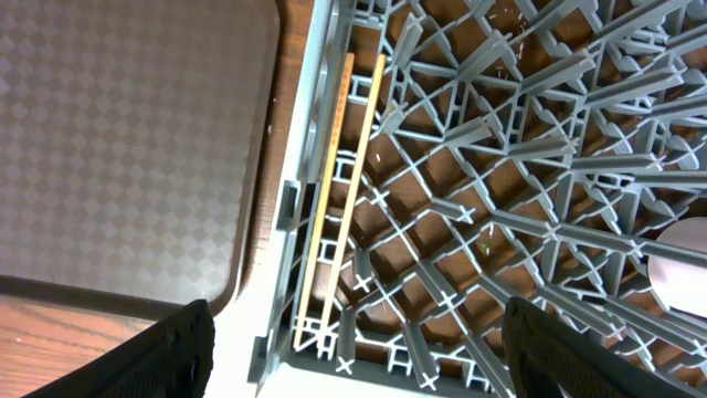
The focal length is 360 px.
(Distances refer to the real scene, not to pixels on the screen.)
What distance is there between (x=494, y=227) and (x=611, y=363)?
257 millimetres

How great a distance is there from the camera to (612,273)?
29.4 centimetres

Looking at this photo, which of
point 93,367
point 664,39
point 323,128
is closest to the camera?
point 93,367

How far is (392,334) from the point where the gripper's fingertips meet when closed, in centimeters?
23.2

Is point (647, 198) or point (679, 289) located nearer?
point (679, 289)

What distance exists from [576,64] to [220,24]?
0.882 feet

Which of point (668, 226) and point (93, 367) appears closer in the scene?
point (93, 367)

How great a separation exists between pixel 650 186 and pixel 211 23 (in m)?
0.38

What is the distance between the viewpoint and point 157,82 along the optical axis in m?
0.30

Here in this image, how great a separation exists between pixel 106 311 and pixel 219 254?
4.33 inches

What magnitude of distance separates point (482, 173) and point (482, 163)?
0.01 meters

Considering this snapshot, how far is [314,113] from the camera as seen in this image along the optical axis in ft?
0.75

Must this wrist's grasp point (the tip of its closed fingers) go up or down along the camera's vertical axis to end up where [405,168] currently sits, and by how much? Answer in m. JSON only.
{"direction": "up", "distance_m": 0.057}

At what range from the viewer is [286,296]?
0.27 meters

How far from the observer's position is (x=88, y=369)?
61mm

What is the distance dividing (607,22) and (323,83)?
0.775 ft

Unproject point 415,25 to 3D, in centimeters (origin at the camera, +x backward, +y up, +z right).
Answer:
(-20.8, 9.9, 3.8)

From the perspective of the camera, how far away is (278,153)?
30.8 centimetres

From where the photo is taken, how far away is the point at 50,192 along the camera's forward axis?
30.8 centimetres

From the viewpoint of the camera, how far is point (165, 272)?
12.25 inches

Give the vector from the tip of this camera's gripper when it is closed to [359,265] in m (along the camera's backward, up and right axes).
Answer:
(-0.152, -0.012, 0.007)

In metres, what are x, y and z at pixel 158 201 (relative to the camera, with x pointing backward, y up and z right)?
(-0.308, -0.004, -0.165)

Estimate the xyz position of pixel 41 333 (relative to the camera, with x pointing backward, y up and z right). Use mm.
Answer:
(-319, -122, -277)

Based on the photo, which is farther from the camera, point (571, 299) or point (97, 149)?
point (97, 149)

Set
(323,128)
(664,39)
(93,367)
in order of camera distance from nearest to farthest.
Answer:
1. (93,367)
2. (323,128)
3. (664,39)

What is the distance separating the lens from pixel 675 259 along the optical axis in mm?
240

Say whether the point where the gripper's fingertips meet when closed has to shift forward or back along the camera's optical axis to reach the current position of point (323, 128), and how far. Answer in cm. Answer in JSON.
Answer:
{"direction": "forward", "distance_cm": 16.3}
